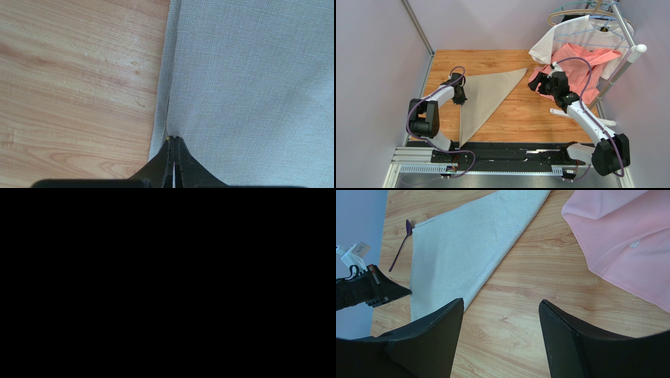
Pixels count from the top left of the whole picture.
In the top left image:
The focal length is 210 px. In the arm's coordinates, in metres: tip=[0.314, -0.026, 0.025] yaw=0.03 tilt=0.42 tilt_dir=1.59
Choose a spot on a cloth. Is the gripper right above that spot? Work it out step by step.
Cloth: at (265, 85)
Going straight down, the gripper lands at: (175, 132)
Gap right in the picture: about 0.063 m
Gap up in the picture: about 0.039 m
Picture right, in the arm's axes = (cos(yaw), sin(yaw)) = (cos(0.03), sin(0.03)) = (1.000, 0.030)
Picture up, in the arm's axes = (-sin(yaw), cos(yaw)) = (-0.030, 1.000)
Move = gap right * picture right + gap up * picture up = 0.063 * (1.000, 0.030) + 0.039 * (-0.030, 1.000) = (0.062, 0.041) m
Target = tip + move = (0.314, -0.026) + (0.062, 0.041) = (0.376, 0.015) m
Distance to move = sqrt(0.062^2 + 0.041^2) = 0.074 m
Lined up (within 0.02 m)? 0.074 >= 0.02, so no
